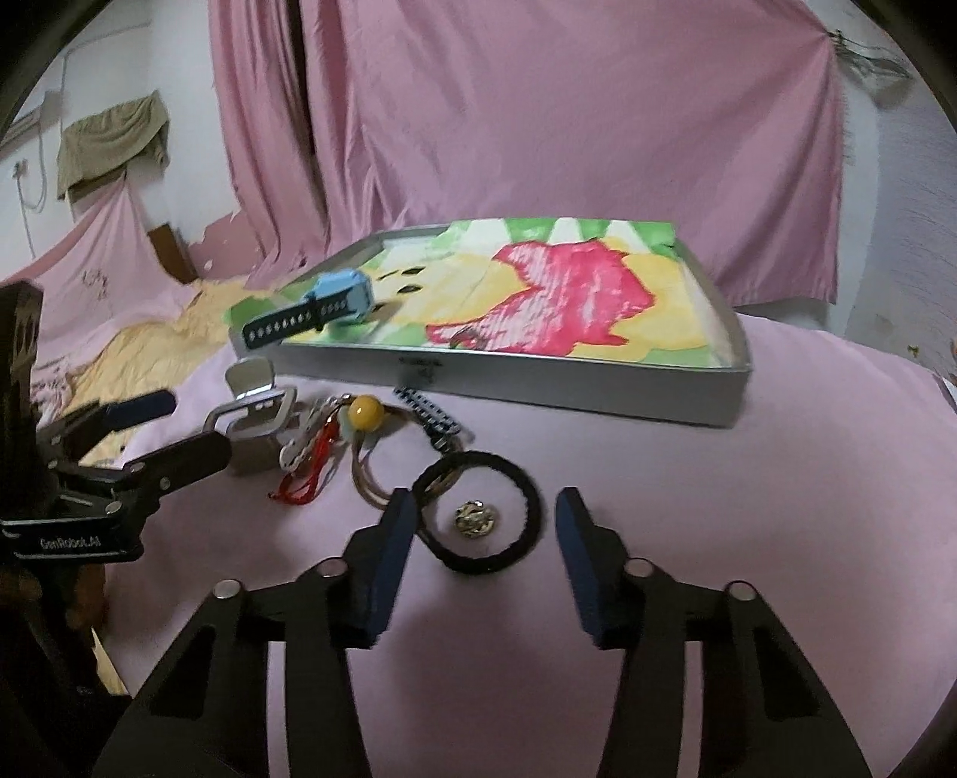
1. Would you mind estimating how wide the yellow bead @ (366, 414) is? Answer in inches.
Approximately 0.7 in.
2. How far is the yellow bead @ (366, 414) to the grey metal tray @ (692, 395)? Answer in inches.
Approximately 6.1 in.
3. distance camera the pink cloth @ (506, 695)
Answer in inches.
Approximately 3.6 in.
